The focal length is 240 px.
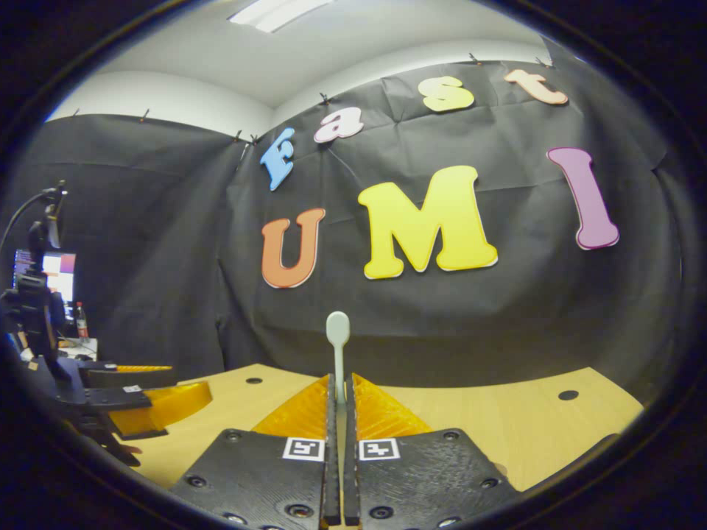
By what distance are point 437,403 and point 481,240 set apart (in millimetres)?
456

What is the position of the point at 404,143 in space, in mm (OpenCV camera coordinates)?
(182, -481, 712)

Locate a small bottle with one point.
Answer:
(81, 316)

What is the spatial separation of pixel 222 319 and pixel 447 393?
104.0cm

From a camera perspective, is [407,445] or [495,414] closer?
[407,445]

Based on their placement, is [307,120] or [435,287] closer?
[435,287]

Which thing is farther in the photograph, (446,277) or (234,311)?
(234,311)

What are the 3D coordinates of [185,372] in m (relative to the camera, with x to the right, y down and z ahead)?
(-0.779, 0.566, 0.781)

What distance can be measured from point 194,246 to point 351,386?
1254mm

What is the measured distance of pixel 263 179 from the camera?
3.687 feet

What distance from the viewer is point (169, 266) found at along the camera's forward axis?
899 millimetres

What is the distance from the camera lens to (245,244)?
1.045 m

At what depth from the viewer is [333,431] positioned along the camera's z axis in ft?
0.245

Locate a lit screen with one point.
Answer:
(57, 276)

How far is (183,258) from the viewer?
0.973 meters

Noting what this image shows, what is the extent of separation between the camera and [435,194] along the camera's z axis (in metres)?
0.617

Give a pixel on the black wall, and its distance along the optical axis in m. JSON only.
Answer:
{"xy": [167, 258], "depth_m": 0.900}

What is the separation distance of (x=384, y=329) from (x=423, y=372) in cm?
16.8

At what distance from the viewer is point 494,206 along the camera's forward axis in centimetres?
51.5

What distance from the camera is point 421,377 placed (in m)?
0.532

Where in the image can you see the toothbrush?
(338, 346)
